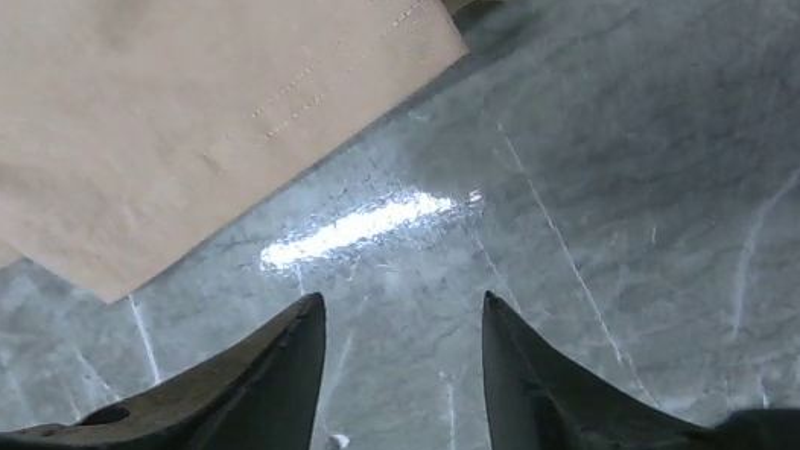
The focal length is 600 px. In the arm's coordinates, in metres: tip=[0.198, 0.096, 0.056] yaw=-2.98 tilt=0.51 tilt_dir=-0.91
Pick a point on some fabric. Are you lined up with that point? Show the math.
Fabric: pixel (152, 46)
Where the gripper would land: (445, 234)
Offset right in the picture ≈ -0.093 m
Offset up in the picture ≈ 0.055 m
Picture right, in the arm's axes = (cos(yaw), sin(yaw)) = (cos(-2.98), sin(-2.98)) = (-0.987, -0.161)
Picture up, in the arm's axes = (-sin(yaw), cos(yaw)) = (0.161, -0.987)
Move = offset right × picture right + offset up × picture up = -0.093 × (-0.987, -0.161) + 0.055 × (0.161, -0.987) = (0.101, -0.039) m
Target = tip + move = (0.198, 0.096) + (0.101, -0.039) = (0.299, 0.057) m
Length of the move = √(0.101² + (-0.039)²) = 0.108 m
Lined up (within 0.02 m)? 0.108 ≥ 0.02, so no
